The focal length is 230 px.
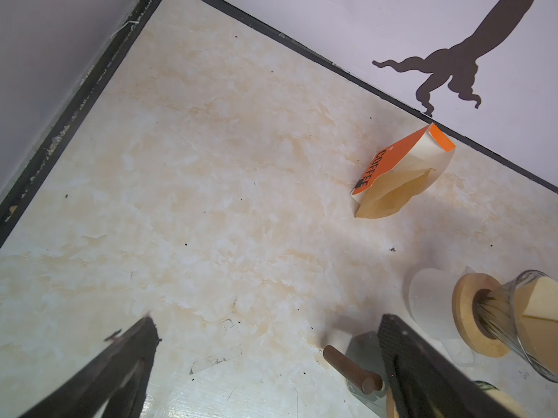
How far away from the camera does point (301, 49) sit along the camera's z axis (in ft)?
1.585

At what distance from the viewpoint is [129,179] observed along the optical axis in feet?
1.048

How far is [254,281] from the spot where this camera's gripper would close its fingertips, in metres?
0.258

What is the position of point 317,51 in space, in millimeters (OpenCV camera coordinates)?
(82, -317, 494)

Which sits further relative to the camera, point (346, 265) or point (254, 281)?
point (346, 265)

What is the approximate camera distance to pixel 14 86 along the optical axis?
26.8 centimetres

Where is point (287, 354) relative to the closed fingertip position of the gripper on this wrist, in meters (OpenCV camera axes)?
(0.017, 0.145, 0.245)

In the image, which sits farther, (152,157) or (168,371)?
(152,157)

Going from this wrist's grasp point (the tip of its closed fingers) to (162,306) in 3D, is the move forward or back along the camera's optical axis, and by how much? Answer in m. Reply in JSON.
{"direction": "forward", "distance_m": 0.208}

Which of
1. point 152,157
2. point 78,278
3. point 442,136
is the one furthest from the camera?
point 442,136

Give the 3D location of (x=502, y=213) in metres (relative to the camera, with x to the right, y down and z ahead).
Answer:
(0.491, 0.009, 0.543)

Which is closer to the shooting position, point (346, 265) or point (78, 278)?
point (78, 278)

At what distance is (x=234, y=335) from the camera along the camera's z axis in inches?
12.76

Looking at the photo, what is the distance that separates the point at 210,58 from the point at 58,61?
221mm

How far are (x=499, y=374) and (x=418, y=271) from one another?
223 millimetres

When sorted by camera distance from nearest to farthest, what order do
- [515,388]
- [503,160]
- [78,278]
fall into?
[78,278] < [515,388] < [503,160]

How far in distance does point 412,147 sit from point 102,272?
1.511 feet

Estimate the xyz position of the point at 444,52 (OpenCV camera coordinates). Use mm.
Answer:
(315, -279, 451)

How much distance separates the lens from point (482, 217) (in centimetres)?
52.2

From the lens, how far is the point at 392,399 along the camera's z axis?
27.2 centimetres

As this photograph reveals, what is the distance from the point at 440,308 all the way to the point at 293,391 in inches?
9.71

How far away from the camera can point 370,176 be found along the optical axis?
16.41 inches

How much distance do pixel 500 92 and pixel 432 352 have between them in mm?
637

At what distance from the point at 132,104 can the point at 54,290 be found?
0.255 m

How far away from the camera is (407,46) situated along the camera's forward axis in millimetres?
454

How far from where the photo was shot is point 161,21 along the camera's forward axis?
38.3 cm

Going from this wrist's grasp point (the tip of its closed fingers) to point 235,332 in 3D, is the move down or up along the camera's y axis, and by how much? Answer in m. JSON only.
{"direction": "down", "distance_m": 0.111}
